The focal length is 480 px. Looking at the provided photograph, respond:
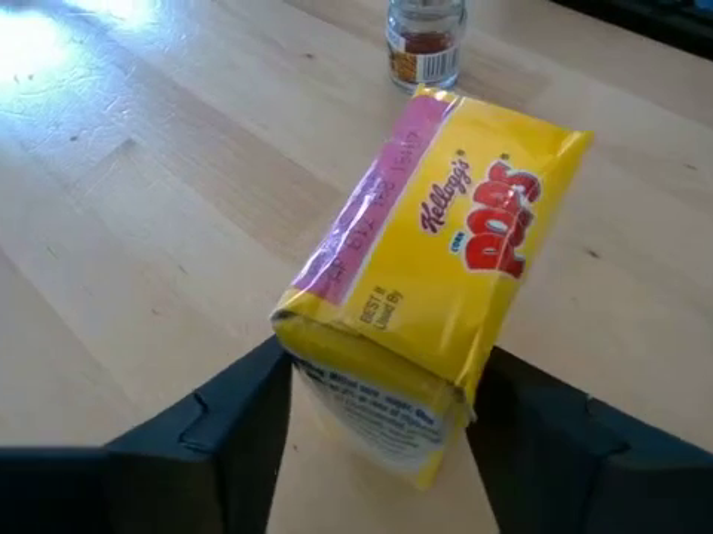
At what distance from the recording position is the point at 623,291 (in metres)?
0.214

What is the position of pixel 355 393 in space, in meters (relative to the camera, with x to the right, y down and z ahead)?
(0.000, 0.024, 0.092)

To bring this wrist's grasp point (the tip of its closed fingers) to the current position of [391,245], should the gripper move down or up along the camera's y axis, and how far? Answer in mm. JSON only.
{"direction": "up", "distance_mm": 24}

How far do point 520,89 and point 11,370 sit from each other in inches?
11.88

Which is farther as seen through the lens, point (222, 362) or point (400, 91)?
point (400, 91)

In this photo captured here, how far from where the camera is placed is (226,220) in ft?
0.818

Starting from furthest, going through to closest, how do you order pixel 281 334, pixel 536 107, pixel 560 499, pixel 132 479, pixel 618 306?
pixel 536 107 → pixel 618 306 → pixel 281 334 → pixel 560 499 → pixel 132 479

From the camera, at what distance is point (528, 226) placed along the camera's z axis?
0.089m

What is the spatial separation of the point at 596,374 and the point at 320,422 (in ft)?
0.373

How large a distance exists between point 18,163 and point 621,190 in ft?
1.113

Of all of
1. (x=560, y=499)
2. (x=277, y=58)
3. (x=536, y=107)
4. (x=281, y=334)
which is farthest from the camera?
(x=277, y=58)

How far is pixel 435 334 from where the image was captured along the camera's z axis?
0.081 metres

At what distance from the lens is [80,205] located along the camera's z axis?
0.262 meters

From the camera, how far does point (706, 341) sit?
0.661ft

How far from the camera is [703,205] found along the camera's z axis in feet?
0.755

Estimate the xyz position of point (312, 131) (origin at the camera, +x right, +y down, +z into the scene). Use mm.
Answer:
(-25, -77, 272)

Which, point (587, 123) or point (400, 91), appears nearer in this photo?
point (587, 123)

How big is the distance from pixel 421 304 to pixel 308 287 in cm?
2.1

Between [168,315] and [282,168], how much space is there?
99 millimetres

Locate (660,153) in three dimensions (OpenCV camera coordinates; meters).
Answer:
(0.149, -0.056, 0.245)

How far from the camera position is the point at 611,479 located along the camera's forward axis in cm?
5.6

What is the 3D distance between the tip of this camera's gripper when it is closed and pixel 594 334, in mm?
136

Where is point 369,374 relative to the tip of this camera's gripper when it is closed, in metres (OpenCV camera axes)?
(-0.001, -0.002, -0.027)

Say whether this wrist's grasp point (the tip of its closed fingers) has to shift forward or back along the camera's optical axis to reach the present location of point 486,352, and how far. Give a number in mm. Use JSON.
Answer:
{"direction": "back", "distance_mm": 29}

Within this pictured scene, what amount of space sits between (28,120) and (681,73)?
389mm

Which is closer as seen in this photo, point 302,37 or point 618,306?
point 618,306

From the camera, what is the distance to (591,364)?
0.659ft
